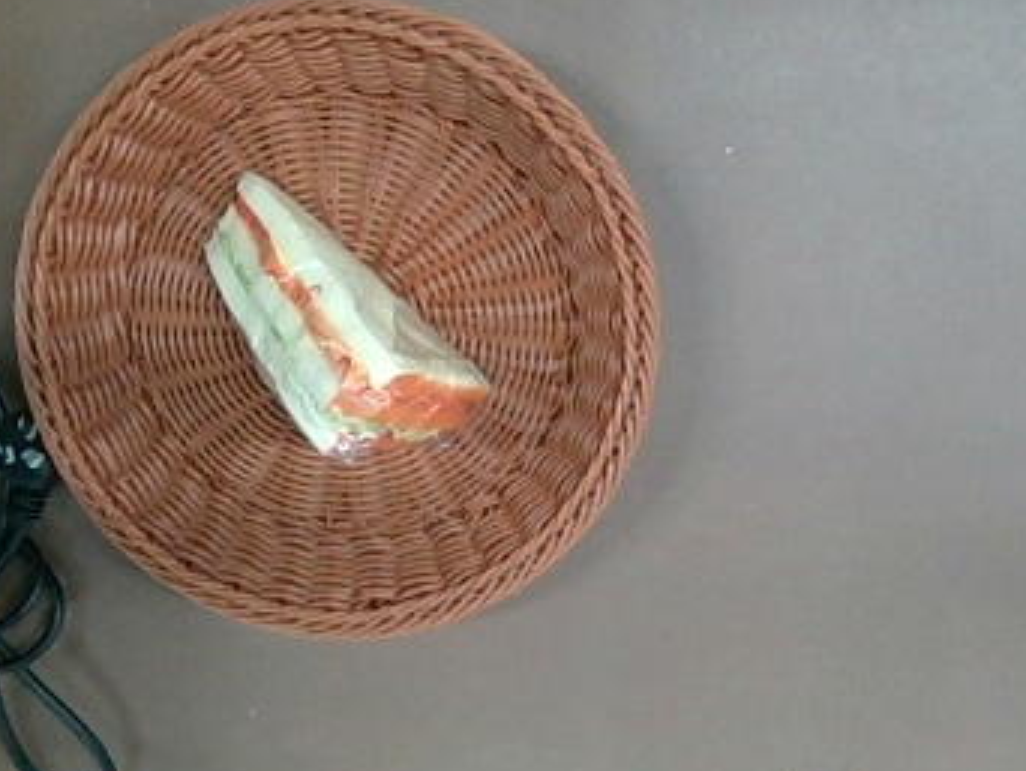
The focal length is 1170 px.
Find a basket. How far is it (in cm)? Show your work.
Pixel: (418, 136)
Edges: (16, 316), (658, 316)
Size in the image = 658 - 16 = 642 px
Actual size: about 29.1 cm
Depth = focal length * actual size / size in the image = 1170 * 29.1 / 642 = 53.0 cm
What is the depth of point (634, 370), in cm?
53.1
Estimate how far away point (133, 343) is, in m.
0.570
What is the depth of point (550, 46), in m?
0.554
